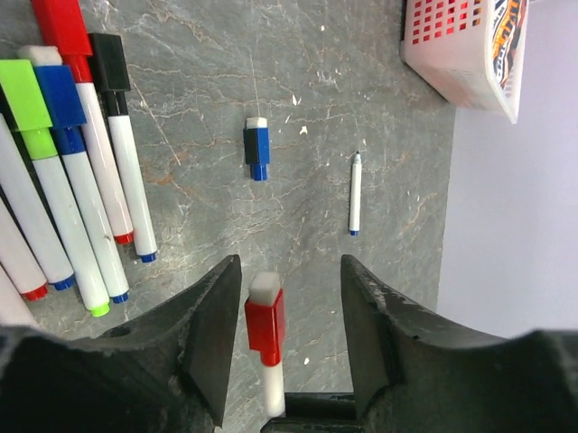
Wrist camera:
Sideways, where's the red pen cap at pixel (59, 17) compared to the fingertips? Answer: left by 86 mm
Is the black pen cap at pixel (107, 63) within a radius of 160 mm around the gripper fingertips? Answer: yes
How far is it from the fingertips to the short cylindrical plastic cap at pixel (67, 283)? Answer: about 93 mm
Tell me the distance between the camera and the red pen cap at pixel (59, 17). Answer: about 132 mm
